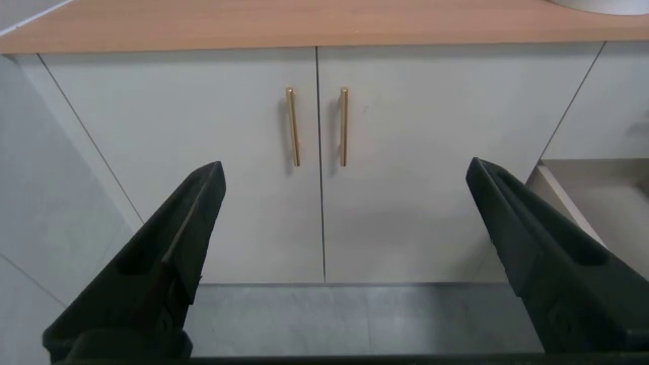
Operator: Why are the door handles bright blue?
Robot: They aren't blue; they're gold-coloured.
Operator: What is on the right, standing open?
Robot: A drawer
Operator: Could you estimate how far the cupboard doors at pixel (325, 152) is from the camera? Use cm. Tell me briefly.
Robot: Estimated at 59 cm.
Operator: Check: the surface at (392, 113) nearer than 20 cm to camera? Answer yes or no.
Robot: no
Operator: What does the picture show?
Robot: A gripper's two dark fingers face a white cabinet with a pair of closed doors, a wooden top and an open drawer to the right, above a grey floor.
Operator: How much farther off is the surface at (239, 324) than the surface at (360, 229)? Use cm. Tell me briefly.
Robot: Around 19 cm deeper.
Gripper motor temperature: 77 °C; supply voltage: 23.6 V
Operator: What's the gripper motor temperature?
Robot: The gripper motor temperature is 77 °C.
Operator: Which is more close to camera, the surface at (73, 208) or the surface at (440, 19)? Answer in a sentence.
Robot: Pretty sure it's the surface at (440, 19).
